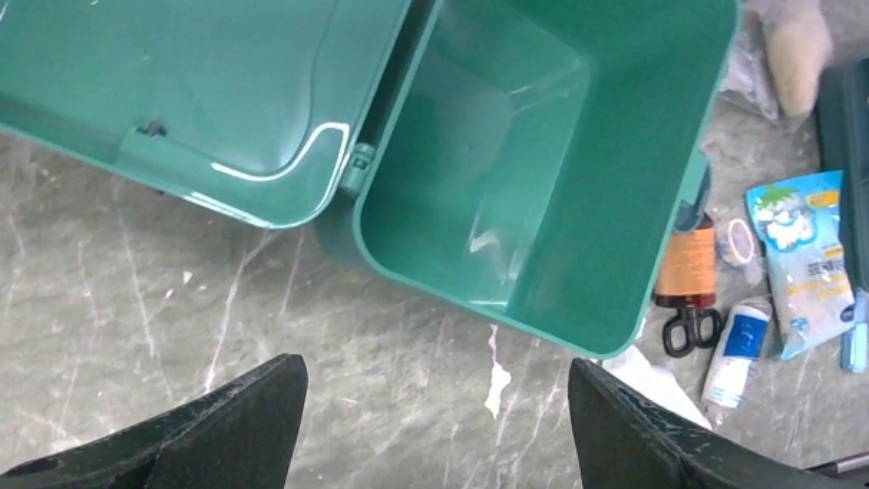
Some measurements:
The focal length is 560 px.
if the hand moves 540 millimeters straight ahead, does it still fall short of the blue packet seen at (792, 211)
No.
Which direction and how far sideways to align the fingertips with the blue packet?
285 millimeters right.
